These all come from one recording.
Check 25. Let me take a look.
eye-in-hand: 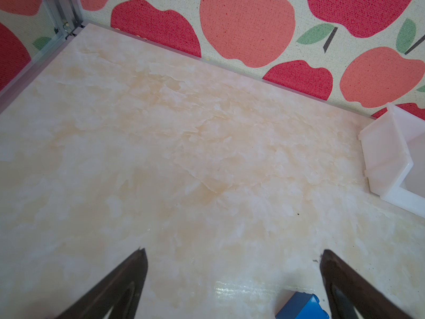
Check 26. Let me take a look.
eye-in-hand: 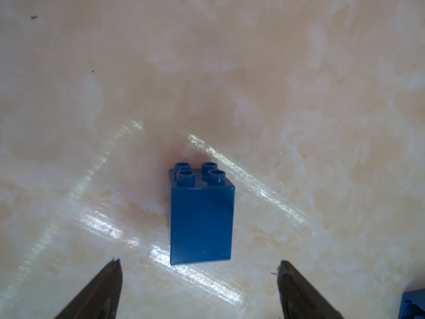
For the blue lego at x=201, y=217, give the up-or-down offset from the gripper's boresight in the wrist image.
14 millimeters up.
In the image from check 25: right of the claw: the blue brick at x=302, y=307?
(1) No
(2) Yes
2
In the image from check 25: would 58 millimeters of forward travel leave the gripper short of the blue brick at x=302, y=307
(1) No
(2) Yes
1
